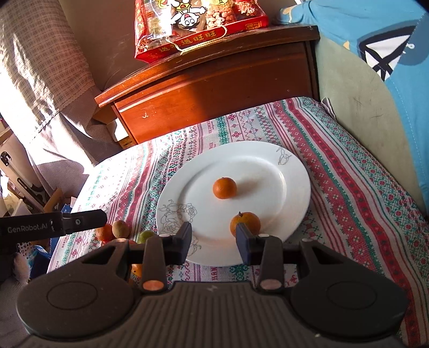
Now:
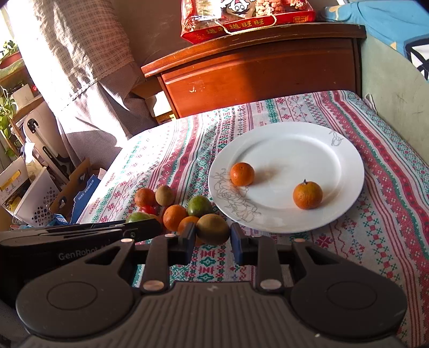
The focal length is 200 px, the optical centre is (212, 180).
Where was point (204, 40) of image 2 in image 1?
[157, 58]
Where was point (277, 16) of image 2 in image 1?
[228, 27]
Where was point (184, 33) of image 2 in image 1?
[138, 53]
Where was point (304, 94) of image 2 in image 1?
[255, 106]
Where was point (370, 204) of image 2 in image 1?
[317, 227]
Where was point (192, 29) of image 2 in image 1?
[145, 49]
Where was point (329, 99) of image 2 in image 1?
[283, 109]
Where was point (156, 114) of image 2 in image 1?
[118, 138]
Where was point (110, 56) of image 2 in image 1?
[69, 84]
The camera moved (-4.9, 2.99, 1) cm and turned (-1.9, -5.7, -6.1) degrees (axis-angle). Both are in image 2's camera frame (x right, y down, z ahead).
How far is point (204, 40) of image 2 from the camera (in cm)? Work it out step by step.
Match in image 1: (157, 58)
Lens distortion: too large to triangulate
Depth by eye ≈ 52.9 cm
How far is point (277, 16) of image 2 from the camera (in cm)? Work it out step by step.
Match in image 1: (228, 27)
Lens distortion: too large to triangulate
Depth by eye ≈ 37.9 cm
